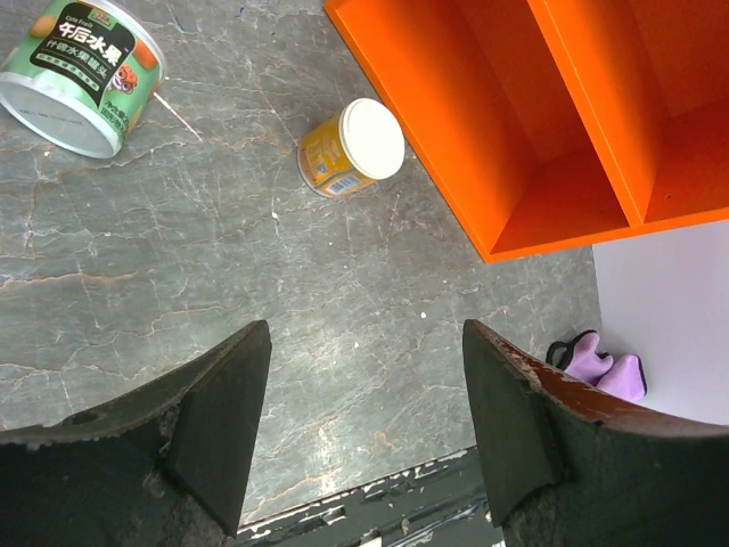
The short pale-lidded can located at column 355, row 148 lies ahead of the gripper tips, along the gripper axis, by 0.22 m.
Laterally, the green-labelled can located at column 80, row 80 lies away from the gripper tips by 0.15 m left.
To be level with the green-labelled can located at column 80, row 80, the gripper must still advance 0.15 m.
